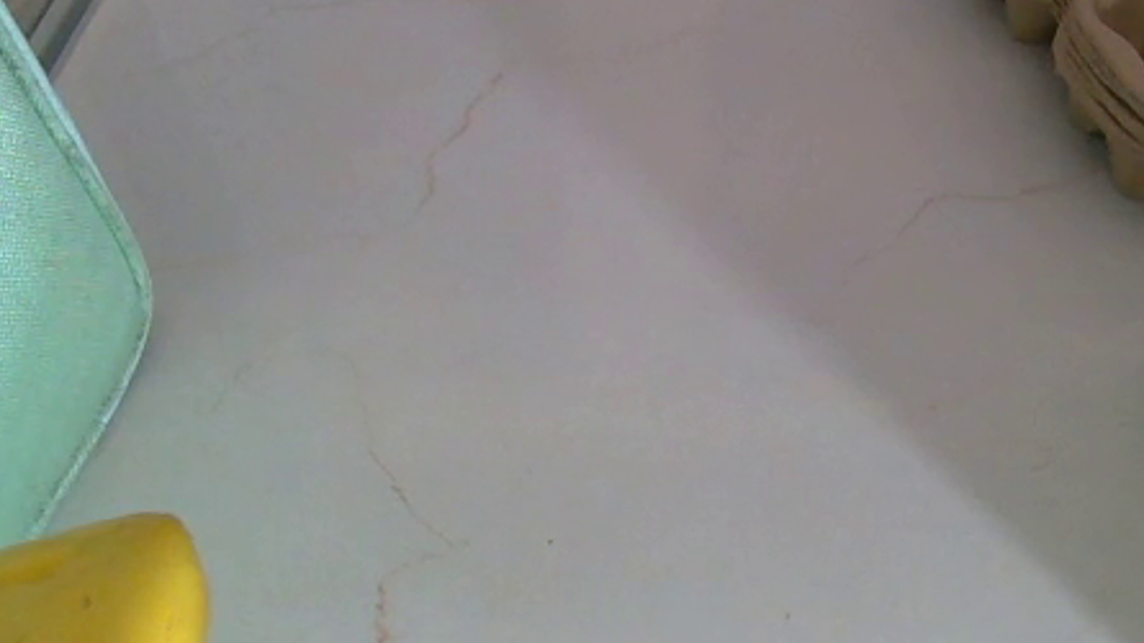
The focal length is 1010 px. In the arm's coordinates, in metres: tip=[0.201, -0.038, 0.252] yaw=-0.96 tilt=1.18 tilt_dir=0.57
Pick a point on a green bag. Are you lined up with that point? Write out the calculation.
Green bag: pixel (3, 266)
Where the gripper would land if lowered straight down: below the image
Error right in the image ≈ -0.181 m
Error up in the image ≈ 0.134 m
Image right, in the arm's axes = (cos(yaw), sin(yaw)) = (cos(-0.96), sin(-0.96)) = (0.574, -0.819)
Image up, in the arm's axes = (-sin(yaw), cos(yaw)) = (0.819, 0.574)
Move = error right × image right + error up × image up = -0.181 × (0.574, -0.819) + 0.134 × (0.819, 0.574) = (0.006, 0.225) m
Target = tip + move = (0.201, -0.038) + (0.006, 0.225) = (0.207, 0.187) m
Length of the move = √(0.006² + 0.225²) = 0.225 m
Lined up (within 0.02 m)? 0.225 ≥ 0.02, so no
